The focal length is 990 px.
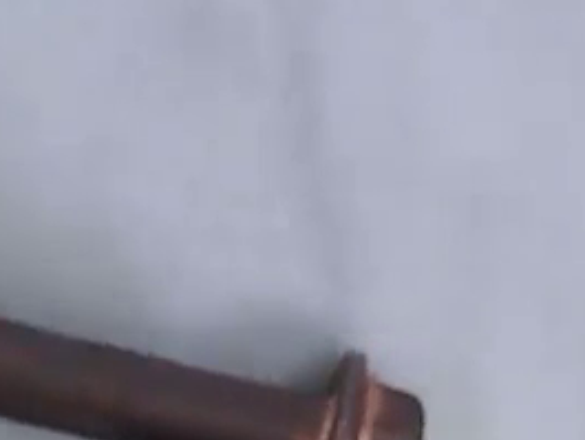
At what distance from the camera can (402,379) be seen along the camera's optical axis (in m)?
0.11

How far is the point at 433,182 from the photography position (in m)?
0.11

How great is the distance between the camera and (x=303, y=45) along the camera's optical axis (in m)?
0.10

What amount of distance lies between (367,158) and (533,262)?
0.02 metres

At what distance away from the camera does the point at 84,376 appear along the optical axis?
10.9 centimetres

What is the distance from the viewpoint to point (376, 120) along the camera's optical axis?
0.10 metres

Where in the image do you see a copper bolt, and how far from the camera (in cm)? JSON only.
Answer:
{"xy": [62, 383], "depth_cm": 10.8}

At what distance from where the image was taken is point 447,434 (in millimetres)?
116

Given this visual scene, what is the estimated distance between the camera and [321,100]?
10.4 cm

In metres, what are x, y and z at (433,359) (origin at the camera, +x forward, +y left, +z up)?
(0.113, -0.016, -0.016)

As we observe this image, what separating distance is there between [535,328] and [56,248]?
0.05 meters

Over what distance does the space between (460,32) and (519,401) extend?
0.04m

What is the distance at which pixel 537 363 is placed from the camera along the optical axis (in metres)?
0.11

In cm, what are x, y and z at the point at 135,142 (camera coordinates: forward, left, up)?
(10.6, 1.6, 0.8)

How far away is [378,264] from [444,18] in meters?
0.03
